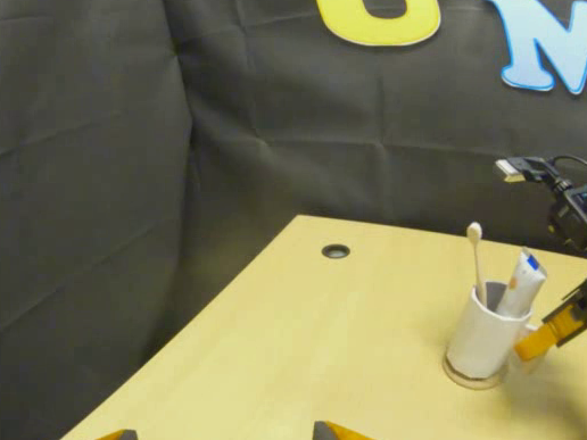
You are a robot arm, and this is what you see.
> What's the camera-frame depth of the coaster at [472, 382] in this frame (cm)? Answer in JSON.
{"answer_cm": 39.0}
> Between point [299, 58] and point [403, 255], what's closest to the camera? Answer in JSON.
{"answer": "point [403, 255]"}
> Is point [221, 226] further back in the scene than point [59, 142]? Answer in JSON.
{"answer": true}
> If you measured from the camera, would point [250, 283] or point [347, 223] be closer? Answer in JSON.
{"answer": "point [250, 283]"}
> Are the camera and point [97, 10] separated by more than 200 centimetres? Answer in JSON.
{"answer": false}
